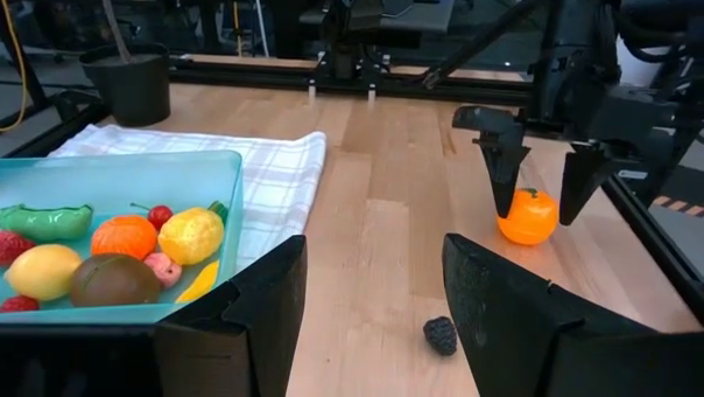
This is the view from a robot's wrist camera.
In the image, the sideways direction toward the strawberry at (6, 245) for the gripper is left.
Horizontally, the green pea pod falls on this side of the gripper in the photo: left
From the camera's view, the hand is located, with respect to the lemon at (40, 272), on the right.
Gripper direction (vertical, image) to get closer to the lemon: down.
